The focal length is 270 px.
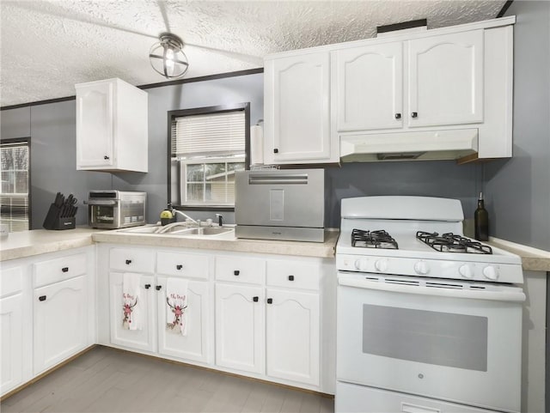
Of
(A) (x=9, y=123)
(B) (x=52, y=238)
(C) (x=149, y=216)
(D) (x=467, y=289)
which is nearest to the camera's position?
(D) (x=467, y=289)

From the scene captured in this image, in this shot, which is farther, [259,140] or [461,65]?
[259,140]

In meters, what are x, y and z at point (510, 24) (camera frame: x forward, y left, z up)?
(1.52, -1.34, 1.04)

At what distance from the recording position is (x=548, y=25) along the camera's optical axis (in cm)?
124

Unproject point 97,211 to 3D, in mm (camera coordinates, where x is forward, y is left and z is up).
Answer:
(2447, 1620, -47)

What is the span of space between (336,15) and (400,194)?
129cm

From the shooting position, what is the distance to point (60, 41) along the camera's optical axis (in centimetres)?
201

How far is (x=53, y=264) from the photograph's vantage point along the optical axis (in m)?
1.80

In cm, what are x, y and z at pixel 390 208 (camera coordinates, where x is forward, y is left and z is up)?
(187, -81, -1)

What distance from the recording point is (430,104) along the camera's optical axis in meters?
1.65

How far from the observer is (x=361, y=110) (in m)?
1.76

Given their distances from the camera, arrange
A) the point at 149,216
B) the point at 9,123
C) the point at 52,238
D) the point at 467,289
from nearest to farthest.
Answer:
the point at 467,289 → the point at 52,238 → the point at 149,216 → the point at 9,123

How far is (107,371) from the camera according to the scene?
6.16 ft

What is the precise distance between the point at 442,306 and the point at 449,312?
40mm

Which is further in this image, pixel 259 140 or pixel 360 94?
pixel 259 140

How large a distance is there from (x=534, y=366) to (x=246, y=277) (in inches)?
60.1

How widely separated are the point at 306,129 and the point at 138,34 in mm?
1376

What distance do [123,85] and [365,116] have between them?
2.15 m

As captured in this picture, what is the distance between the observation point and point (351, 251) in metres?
1.38

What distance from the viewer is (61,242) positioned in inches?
71.7

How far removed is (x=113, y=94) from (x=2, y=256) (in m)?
1.56

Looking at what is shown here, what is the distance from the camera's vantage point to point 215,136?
8.41 feet
